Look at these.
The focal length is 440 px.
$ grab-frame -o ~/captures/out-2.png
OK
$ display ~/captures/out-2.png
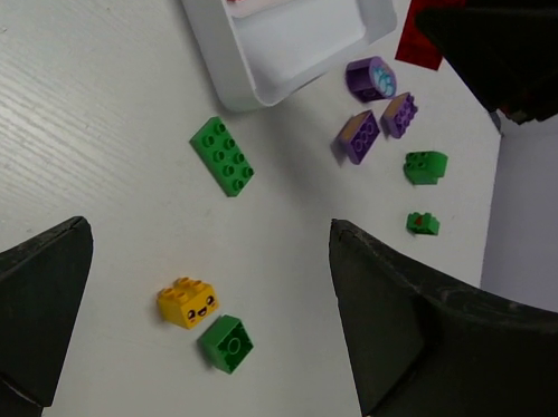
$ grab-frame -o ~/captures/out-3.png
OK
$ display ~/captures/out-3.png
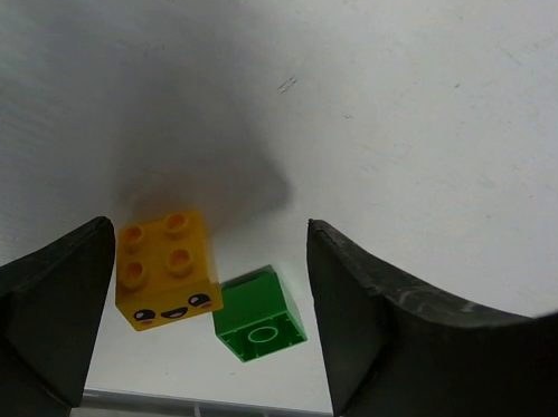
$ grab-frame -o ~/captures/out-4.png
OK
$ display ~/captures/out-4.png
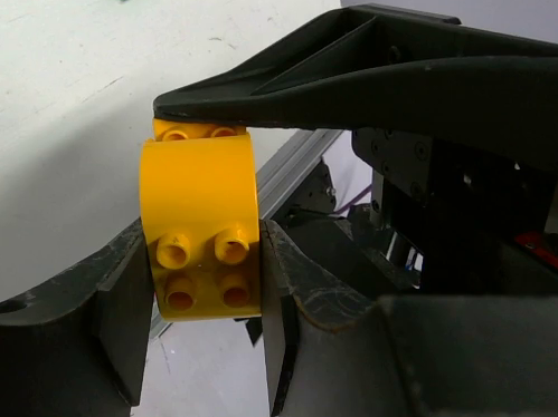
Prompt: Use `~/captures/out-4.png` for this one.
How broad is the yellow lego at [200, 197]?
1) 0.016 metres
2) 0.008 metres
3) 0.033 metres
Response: 3

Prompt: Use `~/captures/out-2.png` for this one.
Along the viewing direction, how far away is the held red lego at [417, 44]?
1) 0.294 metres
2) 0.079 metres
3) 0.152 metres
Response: 1

